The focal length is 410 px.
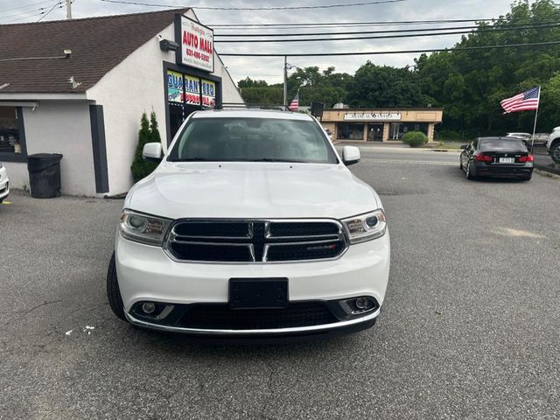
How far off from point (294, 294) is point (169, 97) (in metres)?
11.3

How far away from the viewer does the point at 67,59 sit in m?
11.0

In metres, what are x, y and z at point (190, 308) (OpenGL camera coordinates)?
(-0.54, -0.60, -2.49)

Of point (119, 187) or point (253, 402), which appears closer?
point (253, 402)

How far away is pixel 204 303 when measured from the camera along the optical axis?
8.09ft

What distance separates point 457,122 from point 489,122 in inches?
245

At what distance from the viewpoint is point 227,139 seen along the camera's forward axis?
4.18 m

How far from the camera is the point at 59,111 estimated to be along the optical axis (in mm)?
9719

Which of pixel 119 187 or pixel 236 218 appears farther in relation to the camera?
pixel 119 187

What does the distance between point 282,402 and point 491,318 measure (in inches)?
87.8

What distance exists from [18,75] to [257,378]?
37.2 ft

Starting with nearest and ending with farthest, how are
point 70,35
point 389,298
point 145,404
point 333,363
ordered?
point 145,404 → point 333,363 → point 389,298 → point 70,35

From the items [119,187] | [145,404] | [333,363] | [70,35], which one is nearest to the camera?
[145,404]

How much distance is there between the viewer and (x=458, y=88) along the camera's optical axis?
6281 cm

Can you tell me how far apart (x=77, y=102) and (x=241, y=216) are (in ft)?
28.3

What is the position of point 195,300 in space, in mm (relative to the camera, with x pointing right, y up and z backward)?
(-504, -541, -2463)

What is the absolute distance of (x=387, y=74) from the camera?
70938 millimetres

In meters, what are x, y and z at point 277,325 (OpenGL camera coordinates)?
(-0.01, -0.72, -2.58)

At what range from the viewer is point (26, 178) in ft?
34.1

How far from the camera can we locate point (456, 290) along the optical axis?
4.33m

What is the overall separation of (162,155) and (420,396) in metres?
3.37

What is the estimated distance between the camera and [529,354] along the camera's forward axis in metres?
3.05

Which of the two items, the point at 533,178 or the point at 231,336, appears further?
the point at 533,178
